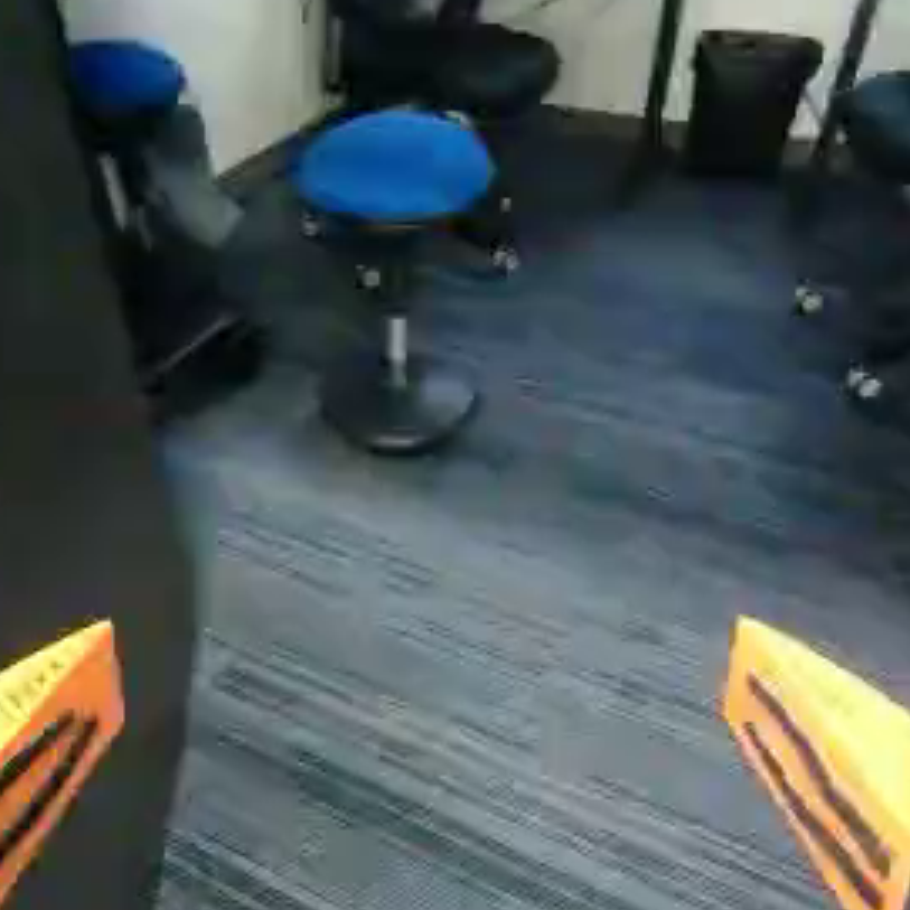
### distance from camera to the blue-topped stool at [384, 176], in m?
~1.305m

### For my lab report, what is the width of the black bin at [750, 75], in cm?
~30.8cm

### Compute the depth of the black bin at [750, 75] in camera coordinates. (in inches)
~96.3in

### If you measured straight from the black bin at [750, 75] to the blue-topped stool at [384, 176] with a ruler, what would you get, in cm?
~172.5cm

